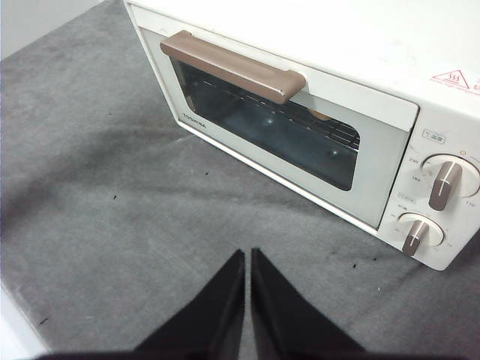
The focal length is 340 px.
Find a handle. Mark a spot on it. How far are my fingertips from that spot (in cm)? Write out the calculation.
Where the fingertips would meet: at (248, 260), depth ~ 12.3 cm
Handle: at (233, 67), depth ~ 26.8 cm
Forward = object depth - fingertip depth = 26.8 - 12.3 = 14.5 cm
Right of the fingertips ~ -1.1 cm
Down from the fingertips ~ -11.8 cm
Distance = sqrt(forward**2 + right**2 + down**2) = sqrt(14.5**2 + (-1.1)**2 + (-11.8)**2) = 18.7 cm
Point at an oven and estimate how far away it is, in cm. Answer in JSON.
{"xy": [315, 90], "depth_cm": 25.3}
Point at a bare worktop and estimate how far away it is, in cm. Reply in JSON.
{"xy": [113, 188], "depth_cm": 46.2}
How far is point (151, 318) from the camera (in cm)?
35.1
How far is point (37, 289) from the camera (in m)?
0.387
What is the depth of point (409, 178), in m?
0.252
